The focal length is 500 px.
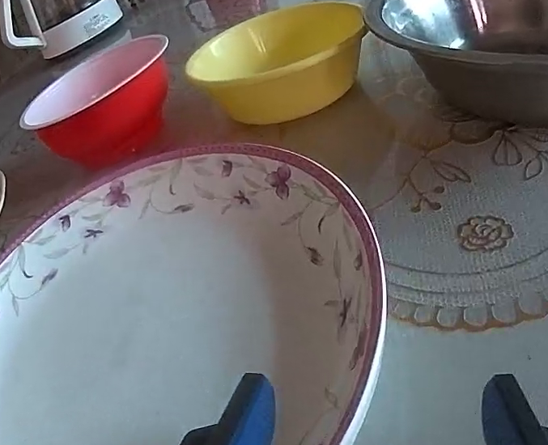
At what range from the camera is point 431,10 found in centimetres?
26.3

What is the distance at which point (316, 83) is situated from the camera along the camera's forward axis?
0.848 feet

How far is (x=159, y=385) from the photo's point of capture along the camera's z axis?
0.170 meters

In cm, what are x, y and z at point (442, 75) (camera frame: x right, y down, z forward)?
(7.6, -7.0, 21.6)

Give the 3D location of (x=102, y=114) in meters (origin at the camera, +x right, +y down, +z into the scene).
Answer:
(-0.105, -0.064, 0.283)

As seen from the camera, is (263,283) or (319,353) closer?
(319,353)

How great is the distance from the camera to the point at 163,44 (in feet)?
1.050

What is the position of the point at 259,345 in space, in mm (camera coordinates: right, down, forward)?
(-6, 42, 168)

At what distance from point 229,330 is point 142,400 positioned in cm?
4.1

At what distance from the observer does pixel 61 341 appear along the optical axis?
0.203 metres

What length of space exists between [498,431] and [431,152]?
0.160m

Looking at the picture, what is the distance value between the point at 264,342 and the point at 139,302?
6.6cm

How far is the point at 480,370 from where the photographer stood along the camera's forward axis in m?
0.138

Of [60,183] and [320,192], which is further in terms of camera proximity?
[60,183]

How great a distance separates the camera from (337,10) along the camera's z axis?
0.996ft

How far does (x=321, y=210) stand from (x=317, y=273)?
2.4cm

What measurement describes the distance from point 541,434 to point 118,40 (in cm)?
65.7

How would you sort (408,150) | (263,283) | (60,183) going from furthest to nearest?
(60,183)
(408,150)
(263,283)

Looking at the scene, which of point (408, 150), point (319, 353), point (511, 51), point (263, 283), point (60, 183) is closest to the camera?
point (319, 353)

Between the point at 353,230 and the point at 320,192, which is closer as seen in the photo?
the point at 353,230

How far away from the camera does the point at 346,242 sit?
169 mm

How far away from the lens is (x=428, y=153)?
8.90 inches

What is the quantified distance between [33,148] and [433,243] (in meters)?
0.376
